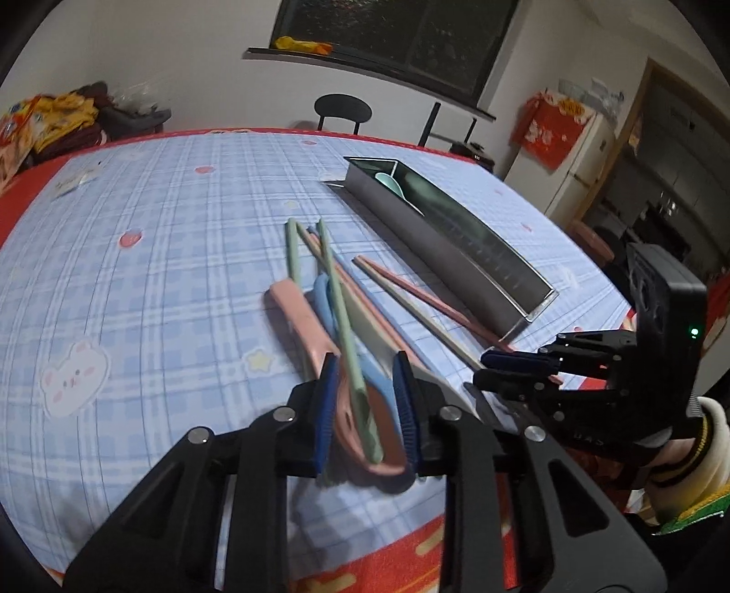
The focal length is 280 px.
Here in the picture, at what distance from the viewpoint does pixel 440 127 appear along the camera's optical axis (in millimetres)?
1443

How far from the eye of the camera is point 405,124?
1.349 m

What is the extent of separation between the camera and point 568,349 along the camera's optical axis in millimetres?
169

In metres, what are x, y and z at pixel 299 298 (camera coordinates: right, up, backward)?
(-0.042, -0.004, -0.178)

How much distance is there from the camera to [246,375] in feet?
0.486

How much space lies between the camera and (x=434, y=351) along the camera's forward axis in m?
0.201

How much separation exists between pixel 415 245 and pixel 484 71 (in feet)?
6.346

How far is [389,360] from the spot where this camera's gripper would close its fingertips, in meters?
0.041

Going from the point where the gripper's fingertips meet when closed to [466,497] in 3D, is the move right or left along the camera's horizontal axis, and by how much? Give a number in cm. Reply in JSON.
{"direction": "right", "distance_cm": 2.2}

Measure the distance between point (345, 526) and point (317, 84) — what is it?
4.605ft

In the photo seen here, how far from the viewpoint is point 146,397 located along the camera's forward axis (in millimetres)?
114

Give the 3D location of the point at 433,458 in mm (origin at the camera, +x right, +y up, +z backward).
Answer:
(18, -45, -65)

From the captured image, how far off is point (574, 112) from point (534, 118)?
33.3 centimetres

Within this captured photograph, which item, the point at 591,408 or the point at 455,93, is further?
the point at 455,93

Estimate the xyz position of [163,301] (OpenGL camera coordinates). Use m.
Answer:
(-0.141, -0.006, -0.160)

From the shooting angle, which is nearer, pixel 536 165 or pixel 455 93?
pixel 455 93

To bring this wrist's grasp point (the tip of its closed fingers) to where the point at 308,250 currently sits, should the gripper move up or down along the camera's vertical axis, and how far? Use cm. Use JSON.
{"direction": "up", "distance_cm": 7.2}

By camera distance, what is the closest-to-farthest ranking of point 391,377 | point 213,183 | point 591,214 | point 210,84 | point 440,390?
point 440,390 < point 391,377 < point 213,183 < point 210,84 < point 591,214

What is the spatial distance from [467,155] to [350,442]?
5.017 feet

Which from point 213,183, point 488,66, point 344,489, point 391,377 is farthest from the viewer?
point 488,66

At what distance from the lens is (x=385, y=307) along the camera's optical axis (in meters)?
0.219

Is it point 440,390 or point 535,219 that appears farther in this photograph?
point 535,219

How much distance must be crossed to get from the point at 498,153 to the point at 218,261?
7.206 ft

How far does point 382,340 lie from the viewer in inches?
6.84

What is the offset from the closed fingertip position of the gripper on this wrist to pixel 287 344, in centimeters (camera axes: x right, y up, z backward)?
(-4.9, 0.2, -4.1)

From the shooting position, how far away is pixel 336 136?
1.770 feet

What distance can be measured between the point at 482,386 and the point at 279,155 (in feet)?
1.332
